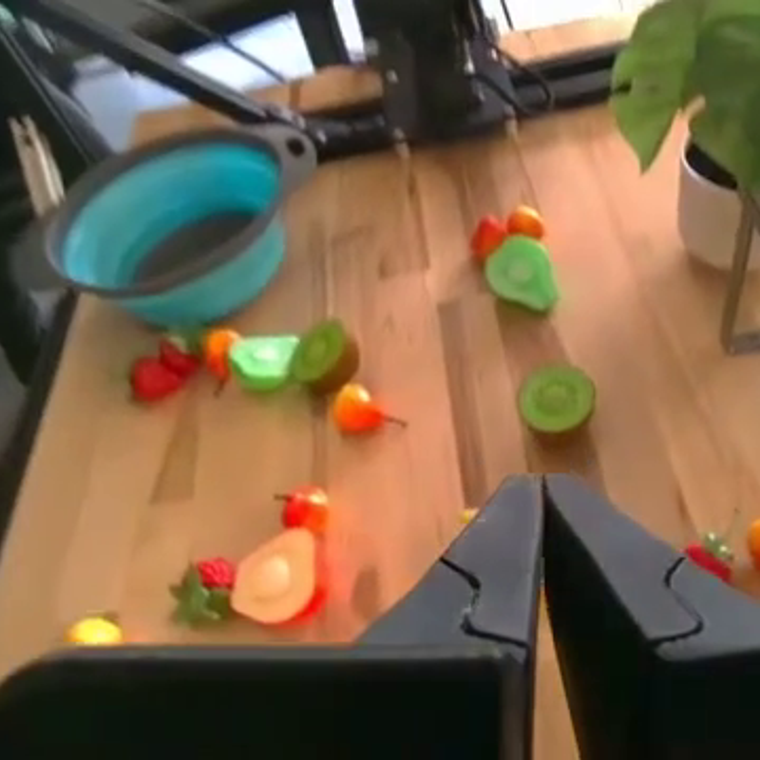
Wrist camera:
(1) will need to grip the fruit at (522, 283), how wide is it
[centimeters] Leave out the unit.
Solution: 5.2
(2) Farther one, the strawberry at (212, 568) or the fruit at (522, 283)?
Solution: fruit
